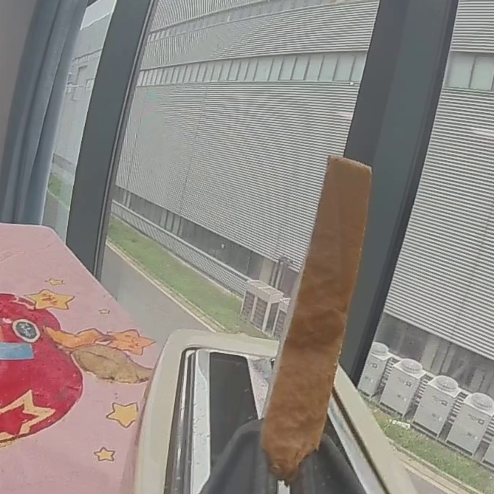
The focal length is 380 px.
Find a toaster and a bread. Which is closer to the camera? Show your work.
Toaster: pixel (215, 433), depth ≈ 17.2 cm
Bread: pixel (318, 317), depth ≈ 8.7 cm
Depths: 8.7 < 17.2
Answer: bread
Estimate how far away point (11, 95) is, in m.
3.085
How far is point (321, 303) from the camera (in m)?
0.088
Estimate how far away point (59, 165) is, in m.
2.116
